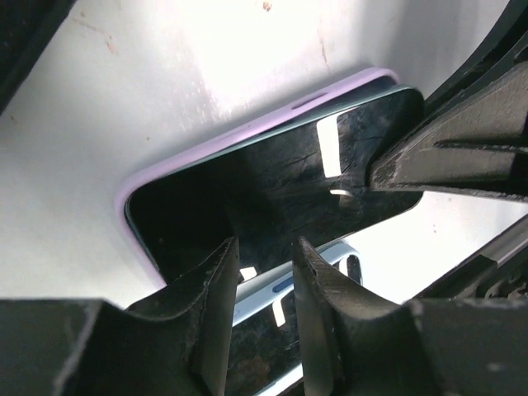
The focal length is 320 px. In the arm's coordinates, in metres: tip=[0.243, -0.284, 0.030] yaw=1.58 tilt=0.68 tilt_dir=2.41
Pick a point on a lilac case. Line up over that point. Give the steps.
Lilac case: at (279, 115)
Where the gripper would land: (253, 229)
Gap right in the image ≈ 0.016 m
Gap up in the image ≈ 0.053 m
Image right, in the arm's axes = (cos(yaw), sin(yaw)) = (cos(1.58), sin(1.58)) = (-0.009, 1.000)
Image up, in the arm's axes = (-sin(yaw), cos(yaw)) = (-1.000, -0.009)
Move = gap right × image right + gap up × image up = 0.016 × (-0.009, 1.000) + 0.053 × (-1.000, -0.009) = (-0.053, 0.016) m
New position = tip + move = (0.243, -0.284) + (-0.053, 0.016) = (0.190, -0.268) m
Distance to move = √((-0.053)² + 0.016²) = 0.055 m
Lined up to begin with (within 0.02 m)? 0.055 ≥ 0.02, so no
